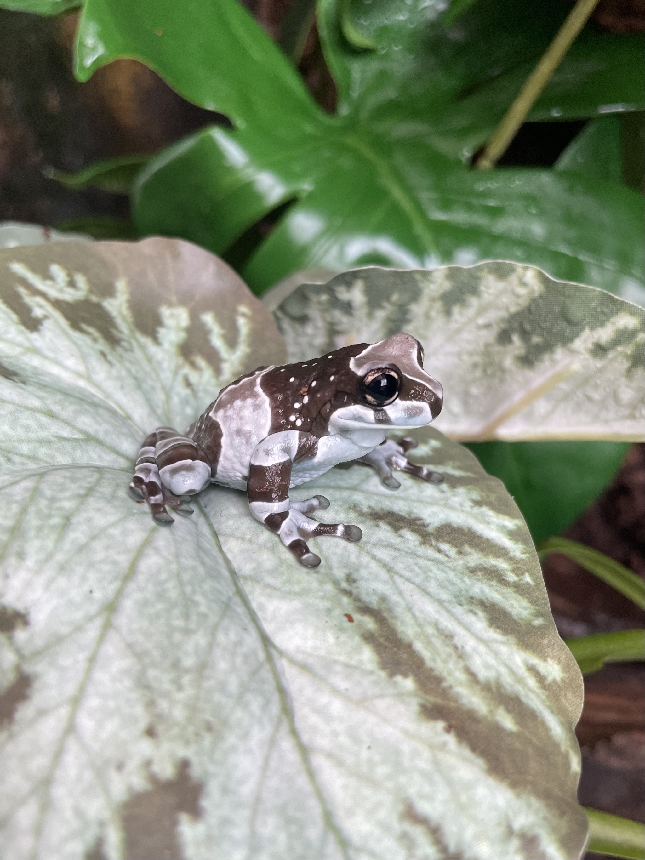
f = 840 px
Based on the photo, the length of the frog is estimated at 4 cm.
